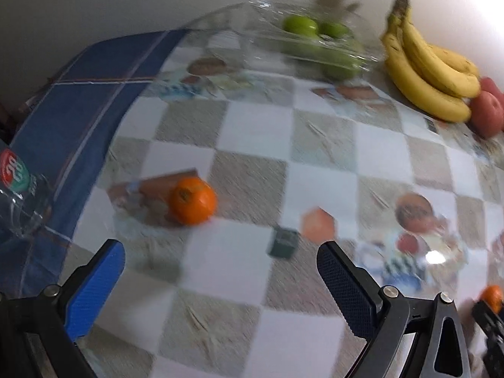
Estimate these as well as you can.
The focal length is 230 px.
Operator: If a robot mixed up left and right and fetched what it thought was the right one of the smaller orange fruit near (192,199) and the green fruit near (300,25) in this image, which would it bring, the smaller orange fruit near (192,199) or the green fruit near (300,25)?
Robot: the smaller orange fruit
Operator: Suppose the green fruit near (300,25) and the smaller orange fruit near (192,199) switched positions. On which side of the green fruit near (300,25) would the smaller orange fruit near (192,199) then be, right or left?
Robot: right
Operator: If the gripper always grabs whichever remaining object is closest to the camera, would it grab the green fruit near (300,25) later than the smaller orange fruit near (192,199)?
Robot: yes
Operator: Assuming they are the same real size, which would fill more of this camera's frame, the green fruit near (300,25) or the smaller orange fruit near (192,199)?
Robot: the smaller orange fruit
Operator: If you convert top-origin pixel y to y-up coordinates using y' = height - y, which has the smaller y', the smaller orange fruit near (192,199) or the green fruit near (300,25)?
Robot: the smaller orange fruit
